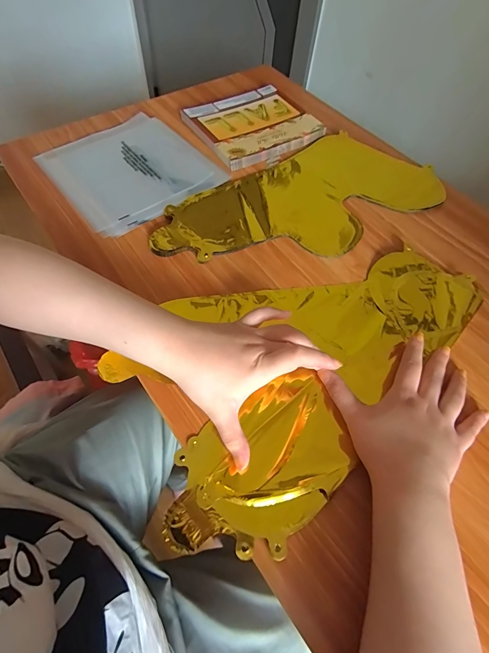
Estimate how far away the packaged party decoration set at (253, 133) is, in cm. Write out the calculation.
Edges: (180, 113), (326, 132)
True size ~ 24.9 cm
Size in pixels = sqrt((326 - 180)**2 + (132 - 113)**2) = 147 px
Focal length ~ 340 px
Depth = focal length * true size / size in pixels = 340 * 24.9 / 147 = 57.6 cm
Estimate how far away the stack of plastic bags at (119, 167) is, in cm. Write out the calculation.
Edges: (34, 158), (228, 178)
True size ~ 30.1 cm
Size in pixels = sqrt((228 - 34)**2 + (178 - 158)**2) = 195 px
Depth = focal length * true size / size in pixels = 340 * 30.1 / 195 = 52.5 cm
